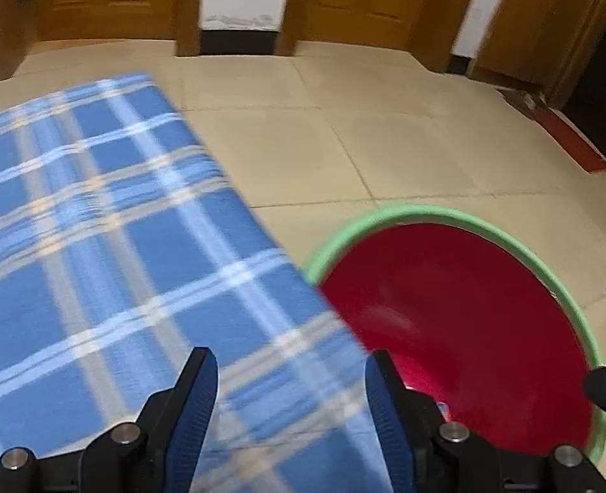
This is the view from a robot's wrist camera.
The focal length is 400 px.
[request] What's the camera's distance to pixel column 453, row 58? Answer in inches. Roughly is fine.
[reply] approximately 77 inches
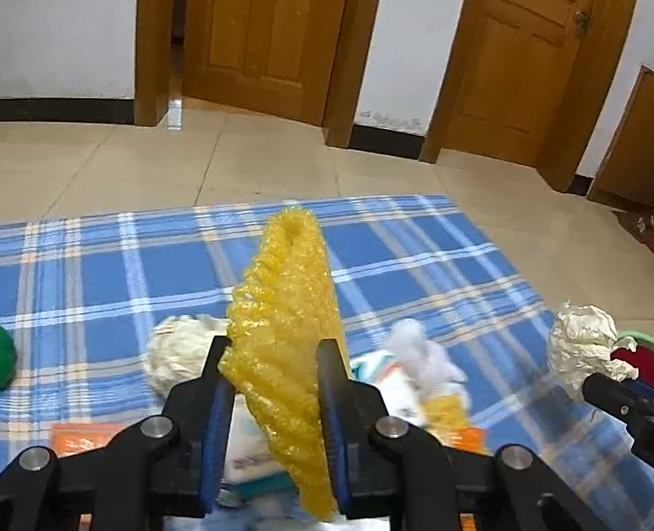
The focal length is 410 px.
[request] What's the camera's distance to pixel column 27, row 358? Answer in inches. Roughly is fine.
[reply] approximately 8 inches
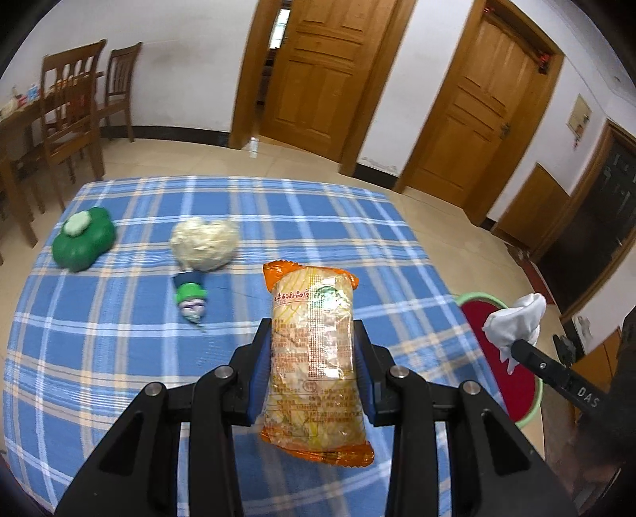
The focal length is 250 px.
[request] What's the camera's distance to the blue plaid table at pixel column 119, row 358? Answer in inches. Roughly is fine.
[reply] approximately 6 inches
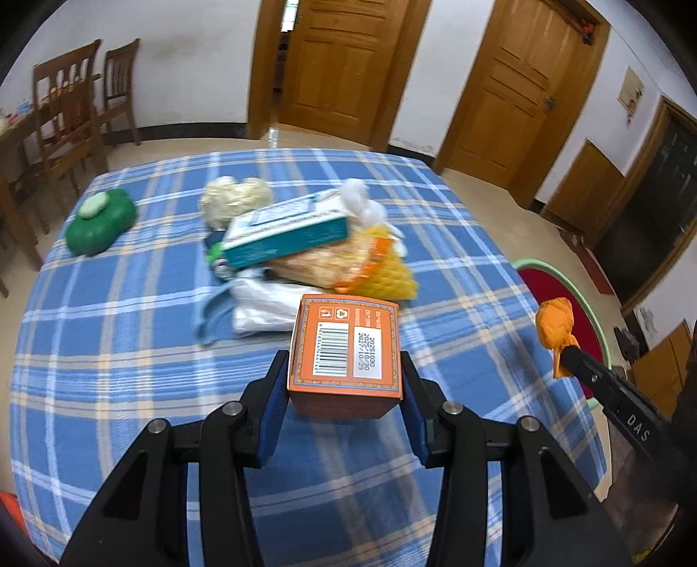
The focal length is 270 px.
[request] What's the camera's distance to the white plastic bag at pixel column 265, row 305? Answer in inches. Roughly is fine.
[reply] approximately 6 inches
